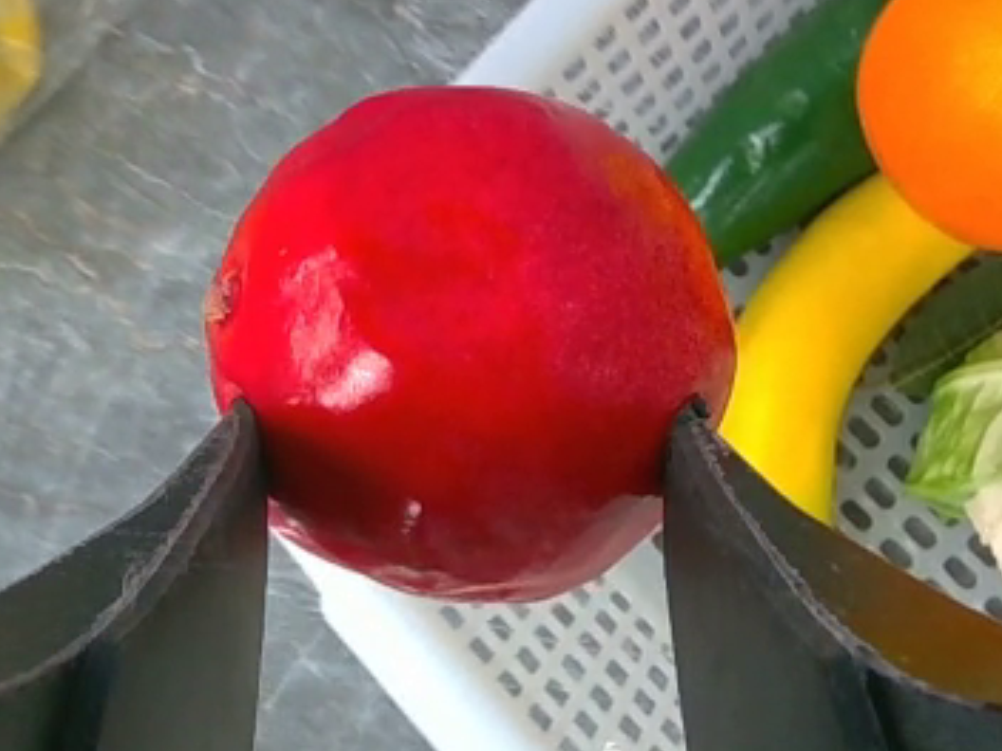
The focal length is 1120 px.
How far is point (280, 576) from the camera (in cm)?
36.9
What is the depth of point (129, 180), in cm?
38.8
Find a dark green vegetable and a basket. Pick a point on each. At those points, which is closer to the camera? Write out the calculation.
Dark green vegetable: at (775, 149), depth: about 30.4 cm
Basket: at (542, 701), depth: about 26.4 cm
Depths: 26.4 < 30.4
Closer to the camera: basket
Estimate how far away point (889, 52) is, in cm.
25.6
